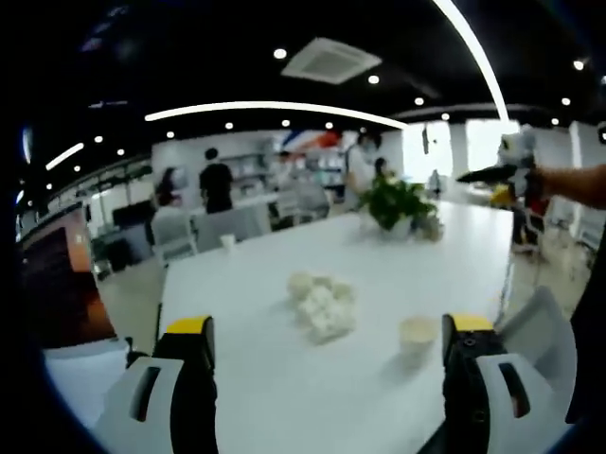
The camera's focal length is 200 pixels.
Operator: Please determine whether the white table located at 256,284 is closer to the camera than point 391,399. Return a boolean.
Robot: false
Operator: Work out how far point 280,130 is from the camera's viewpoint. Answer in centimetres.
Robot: 520.6
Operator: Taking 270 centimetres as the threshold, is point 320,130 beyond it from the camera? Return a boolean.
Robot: true
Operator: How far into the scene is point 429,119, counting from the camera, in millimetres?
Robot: 4655
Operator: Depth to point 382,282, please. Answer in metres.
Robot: 0.614
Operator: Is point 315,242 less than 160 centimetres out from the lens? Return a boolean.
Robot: true
